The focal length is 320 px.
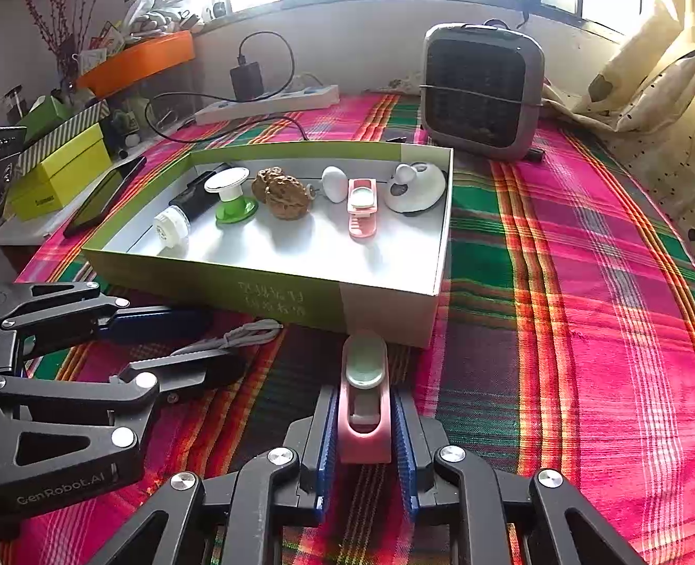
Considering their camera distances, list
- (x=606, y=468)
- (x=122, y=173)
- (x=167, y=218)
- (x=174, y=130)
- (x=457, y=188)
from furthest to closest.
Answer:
(x=174, y=130) → (x=122, y=173) → (x=457, y=188) → (x=167, y=218) → (x=606, y=468)

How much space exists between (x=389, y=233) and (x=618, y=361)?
15.4cm

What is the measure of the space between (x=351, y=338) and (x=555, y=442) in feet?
0.315

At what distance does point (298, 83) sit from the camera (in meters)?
0.465

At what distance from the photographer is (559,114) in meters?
0.376

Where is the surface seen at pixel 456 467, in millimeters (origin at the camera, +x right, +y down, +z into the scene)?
(27, 46, 68)

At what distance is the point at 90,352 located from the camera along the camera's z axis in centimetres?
15.6

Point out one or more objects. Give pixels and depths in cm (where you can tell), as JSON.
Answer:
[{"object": "coiled white USB cable", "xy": [244, 336]}, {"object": "pink clip", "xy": [363, 208], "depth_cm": 18.5}, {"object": "dark phone", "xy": [103, 197], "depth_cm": 31.3}, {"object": "charger", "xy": [246, 81], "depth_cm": 44.9}, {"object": "green-and-white shallow box", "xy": [391, 302], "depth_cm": 12.3}, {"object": "grey fan heater", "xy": [482, 87], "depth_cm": 23.2}]

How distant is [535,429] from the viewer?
4.14 inches

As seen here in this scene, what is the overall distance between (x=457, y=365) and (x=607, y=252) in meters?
0.159

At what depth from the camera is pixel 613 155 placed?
1.064 feet

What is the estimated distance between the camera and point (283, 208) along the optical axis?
0.206 metres

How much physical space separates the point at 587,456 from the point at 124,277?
272 millimetres

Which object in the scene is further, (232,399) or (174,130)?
(174,130)

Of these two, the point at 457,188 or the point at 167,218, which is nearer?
the point at 167,218

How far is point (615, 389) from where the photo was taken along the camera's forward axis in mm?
109

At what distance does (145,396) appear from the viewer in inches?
3.48

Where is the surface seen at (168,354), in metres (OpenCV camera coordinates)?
(-0.096, 0.036, 0.150)
